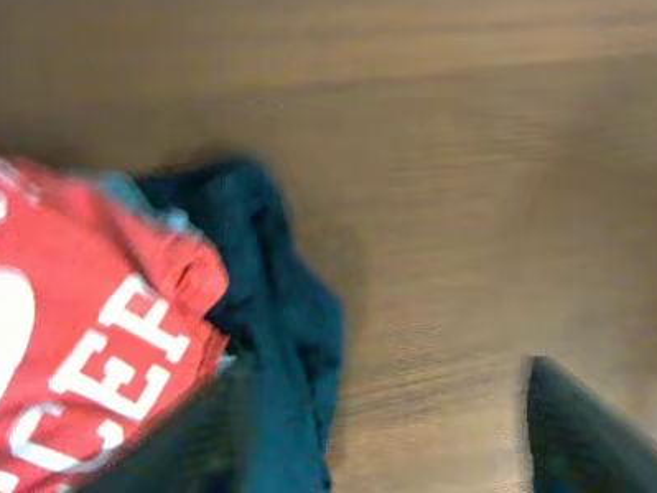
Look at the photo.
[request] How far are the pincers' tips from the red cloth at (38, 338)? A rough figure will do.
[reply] 26 centimetres in a straight line.
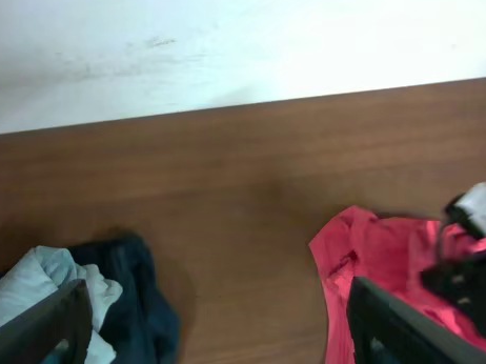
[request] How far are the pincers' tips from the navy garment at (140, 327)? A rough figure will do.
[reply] 40 centimetres in a straight line.
